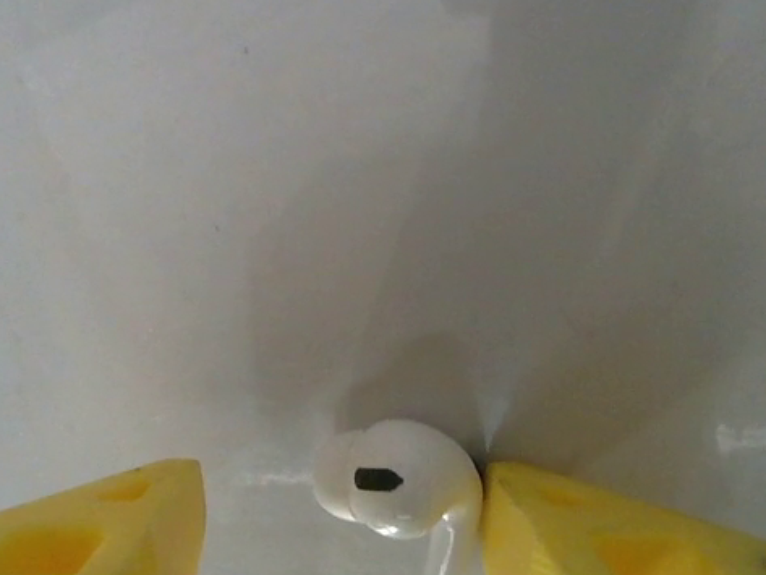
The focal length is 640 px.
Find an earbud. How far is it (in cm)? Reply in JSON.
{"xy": [395, 477], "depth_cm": 8.0}
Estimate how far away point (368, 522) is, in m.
0.082
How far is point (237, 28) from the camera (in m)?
0.076
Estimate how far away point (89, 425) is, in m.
0.111
